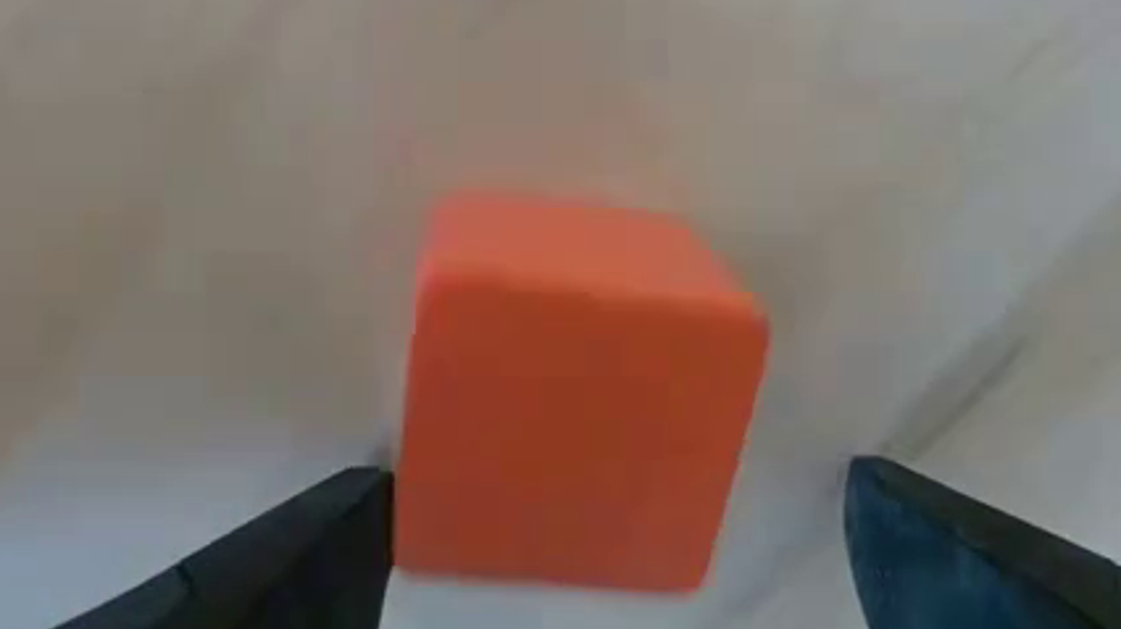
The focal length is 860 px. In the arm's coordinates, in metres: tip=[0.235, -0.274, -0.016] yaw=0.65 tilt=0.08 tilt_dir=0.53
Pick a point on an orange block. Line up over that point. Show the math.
Orange block: at (577, 388)
Where the gripper would land: (626, 500)
Gap right in the image ≈ -0.009 m
Gap up in the image ≈ 0.027 m
Image right, in the arm's axes = (cos(yaw), sin(yaw)) = (cos(0.65), sin(0.65)) = (0.796, 0.605)
Image up, in the arm's axes = (-sin(yaw), cos(yaw)) = (-0.605, 0.796)
Move = gap right × image right + gap up × image up = -0.009 × (0.796, 0.605) + 0.027 × (-0.605, 0.796) = (-0.023, 0.016) m
Goal = tip + move = (0.235, -0.274) + (-0.023, 0.016) = (0.212, -0.258) m
Length of the move = √((-0.023)² + 0.016²) = 0.028 m
Already lined up (within 0.02 m)? 0.028 ≥ 0.02, so no
